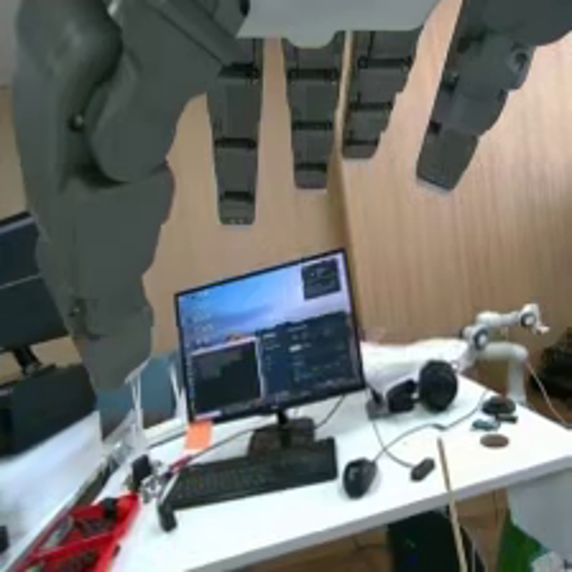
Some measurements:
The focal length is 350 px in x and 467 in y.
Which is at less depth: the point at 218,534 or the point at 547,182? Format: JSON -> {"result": "point at 218,534"}
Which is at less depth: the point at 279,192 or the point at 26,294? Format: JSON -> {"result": "point at 26,294"}
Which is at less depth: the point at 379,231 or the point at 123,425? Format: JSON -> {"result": "point at 123,425"}
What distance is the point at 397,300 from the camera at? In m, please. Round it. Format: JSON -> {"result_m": 2.5}
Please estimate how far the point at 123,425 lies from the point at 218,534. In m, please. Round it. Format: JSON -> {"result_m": 0.5}
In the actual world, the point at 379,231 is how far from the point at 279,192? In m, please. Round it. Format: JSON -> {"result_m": 0.8}
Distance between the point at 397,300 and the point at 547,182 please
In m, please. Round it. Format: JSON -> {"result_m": 1.4}
